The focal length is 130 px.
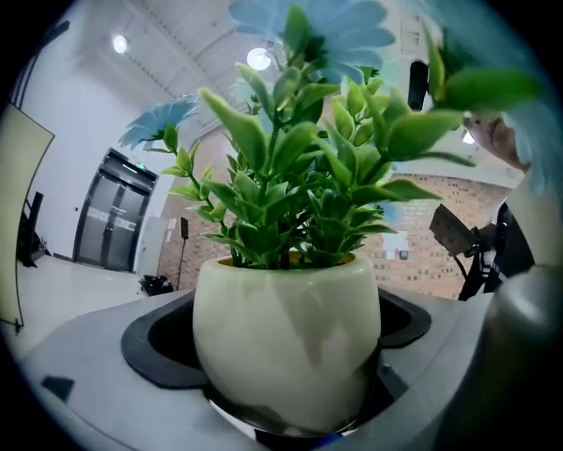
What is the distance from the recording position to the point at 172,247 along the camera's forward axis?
8.682 ft

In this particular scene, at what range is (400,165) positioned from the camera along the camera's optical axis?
1.365 metres

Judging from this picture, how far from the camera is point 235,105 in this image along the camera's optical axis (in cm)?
351.1

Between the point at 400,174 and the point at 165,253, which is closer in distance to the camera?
the point at 400,174

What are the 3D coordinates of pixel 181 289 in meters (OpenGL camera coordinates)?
(-2.070, -1.329, -2.151)

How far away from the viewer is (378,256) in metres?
1.236

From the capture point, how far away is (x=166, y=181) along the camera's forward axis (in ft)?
11.745

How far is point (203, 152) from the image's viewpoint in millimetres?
3442

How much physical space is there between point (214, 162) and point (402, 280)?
13.643ft

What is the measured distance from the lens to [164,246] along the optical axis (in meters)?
2.811

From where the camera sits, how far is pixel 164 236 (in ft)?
9.713

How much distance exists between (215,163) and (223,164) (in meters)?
0.329

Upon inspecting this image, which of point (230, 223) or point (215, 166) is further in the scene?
point (215, 166)

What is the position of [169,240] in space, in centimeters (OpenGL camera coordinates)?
(-293.4, -43.9, -278.8)

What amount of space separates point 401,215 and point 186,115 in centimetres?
699.3

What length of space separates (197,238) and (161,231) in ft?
5.806

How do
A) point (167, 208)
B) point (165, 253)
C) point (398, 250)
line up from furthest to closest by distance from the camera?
point (167, 208) → point (165, 253) → point (398, 250)
